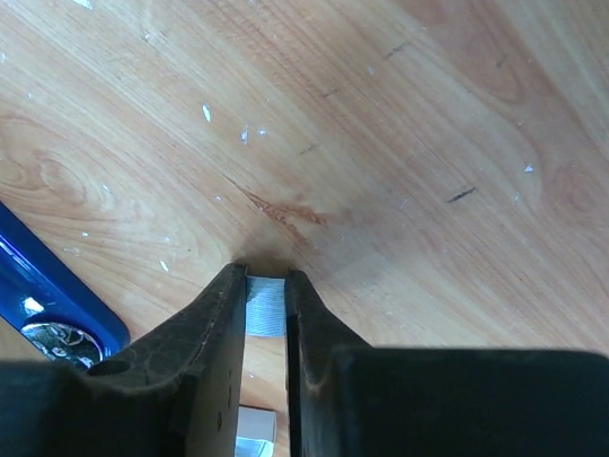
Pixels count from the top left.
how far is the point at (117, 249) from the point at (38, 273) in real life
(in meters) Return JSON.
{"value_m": 0.024}
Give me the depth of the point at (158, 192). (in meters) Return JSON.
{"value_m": 0.131}
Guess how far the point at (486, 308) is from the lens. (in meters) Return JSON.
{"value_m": 0.157}
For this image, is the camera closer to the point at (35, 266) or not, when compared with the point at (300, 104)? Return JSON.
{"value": false}
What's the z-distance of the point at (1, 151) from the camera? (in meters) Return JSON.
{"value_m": 0.123}
